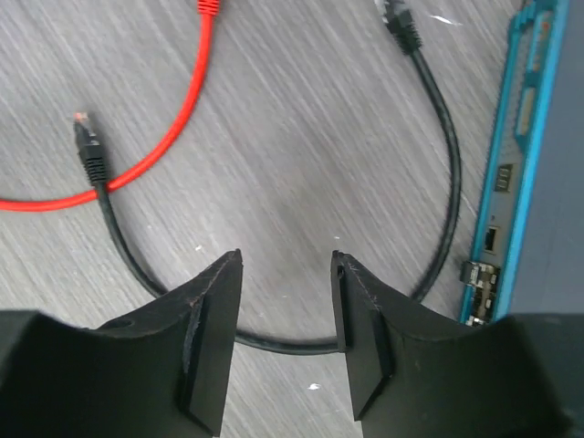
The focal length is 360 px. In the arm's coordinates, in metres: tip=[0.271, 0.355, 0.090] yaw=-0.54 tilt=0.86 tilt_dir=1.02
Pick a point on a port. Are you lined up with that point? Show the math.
Port: pixel (494, 230)
Spot straight below the gripper: (286, 246)
Offset right in the picture: about 0.117 m
Offset up in the picture: about 0.012 m
Picture right, in the arm's axes = (cos(yaw), sin(yaw)) = (cos(-0.54), sin(-0.54)) = (0.858, -0.514)
Picture up, in the arm's axes = (-sin(yaw), cos(yaw)) = (0.514, 0.858)
Move = offset right * picture right + offset up * picture up = 0.117 * (0.858, -0.514) + 0.012 * (0.514, 0.858) = (0.107, -0.050) m
Goal = tip + move = (0.271, 0.355) + (0.107, -0.050) = (0.378, 0.305) m
Length of the move = sqrt(0.107^2 + (-0.050)^2) = 0.118 m
Lined up (within 0.02 m)? 0.118 >= 0.02, so no
